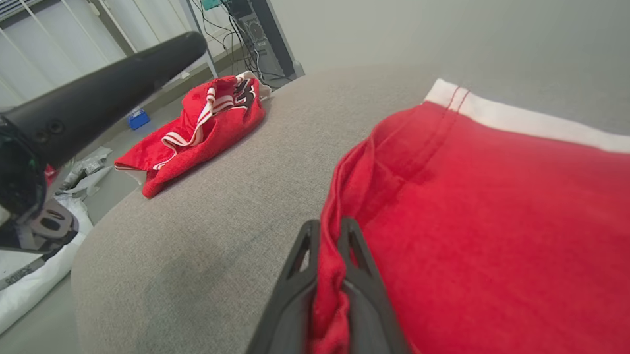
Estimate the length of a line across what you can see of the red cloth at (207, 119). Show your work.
Real span ≈ 19.4 cm
Endpoints: (141, 170), (259, 81)
Apparent span = sqrt((259 - 141)^2 + (170 - 81)^2) = 148 px
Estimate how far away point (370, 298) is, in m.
0.070
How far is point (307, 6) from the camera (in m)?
0.906
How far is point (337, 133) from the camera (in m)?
0.317
